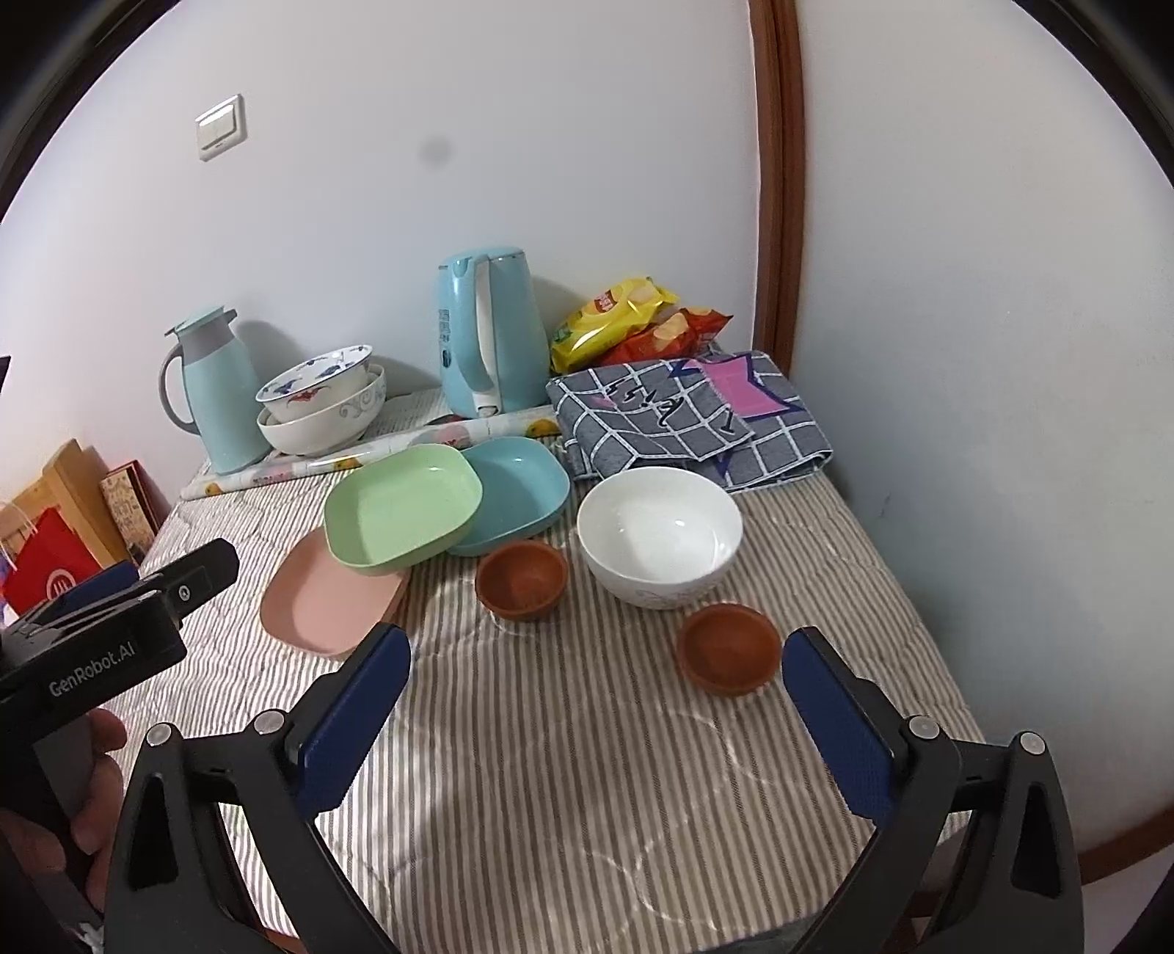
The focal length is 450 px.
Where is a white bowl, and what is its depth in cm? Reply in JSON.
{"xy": [658, 531], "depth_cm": 37.1}
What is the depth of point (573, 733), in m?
0.268
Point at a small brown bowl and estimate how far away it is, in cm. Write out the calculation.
Pixel: (523, 574)
Edges: (475, 580), (566, 580)
Apparent size = 566 - 475 = 91 px
Physical size: about 7.0 cm
Distance = focal length * physical size / apparent size = 450 * 7.0 / 91 = 34.6 cm
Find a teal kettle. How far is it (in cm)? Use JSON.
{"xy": [221, 385], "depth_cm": 45.8}
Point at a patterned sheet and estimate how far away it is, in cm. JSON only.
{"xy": [548, 789], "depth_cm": 23.8}
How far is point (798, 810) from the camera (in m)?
0.211
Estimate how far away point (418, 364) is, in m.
0.637
